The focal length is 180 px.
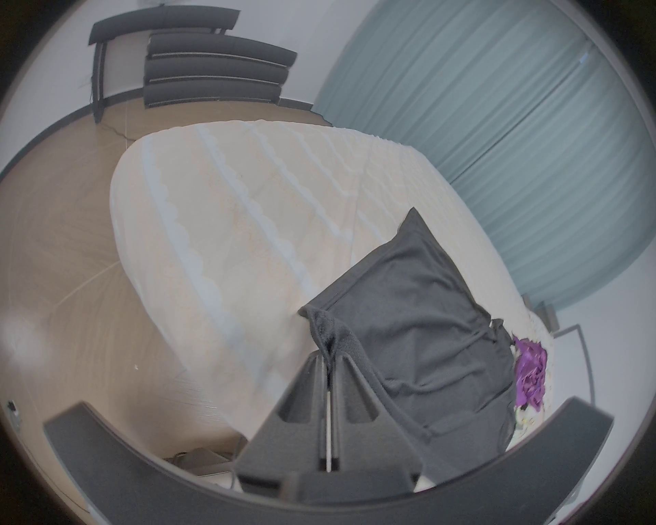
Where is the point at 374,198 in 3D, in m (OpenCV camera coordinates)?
(0.086, -0.115, 0.304)

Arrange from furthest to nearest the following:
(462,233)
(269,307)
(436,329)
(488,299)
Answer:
(462,233), (488,299), (436,329), (269,307)

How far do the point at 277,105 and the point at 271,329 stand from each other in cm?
216.2

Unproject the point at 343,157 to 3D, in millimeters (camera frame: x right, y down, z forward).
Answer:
(33, -209, 323)

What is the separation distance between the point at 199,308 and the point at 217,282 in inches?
0.94

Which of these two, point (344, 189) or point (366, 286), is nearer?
point (366, 286)

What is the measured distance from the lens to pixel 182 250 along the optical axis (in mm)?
119

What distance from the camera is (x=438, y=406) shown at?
14.6cm

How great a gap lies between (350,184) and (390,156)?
0.353 metres

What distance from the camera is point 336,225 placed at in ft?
0.713

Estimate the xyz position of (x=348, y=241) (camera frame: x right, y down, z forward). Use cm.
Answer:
(2.6, -2.6, 21.1)

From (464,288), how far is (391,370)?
0.247m

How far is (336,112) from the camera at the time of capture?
5.185 feet

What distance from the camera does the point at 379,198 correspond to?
31.5cm

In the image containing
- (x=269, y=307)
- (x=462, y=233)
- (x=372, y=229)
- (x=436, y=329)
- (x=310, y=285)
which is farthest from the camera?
(x=462, y=233)

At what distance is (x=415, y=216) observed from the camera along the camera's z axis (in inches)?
12.80

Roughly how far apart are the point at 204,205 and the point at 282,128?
224 mm

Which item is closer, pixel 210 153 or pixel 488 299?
pixel 210 153

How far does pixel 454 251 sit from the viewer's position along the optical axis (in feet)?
1.309

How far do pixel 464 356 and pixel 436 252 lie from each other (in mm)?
174

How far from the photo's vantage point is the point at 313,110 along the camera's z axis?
1.716 meters

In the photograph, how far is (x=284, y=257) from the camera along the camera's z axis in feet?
0.530
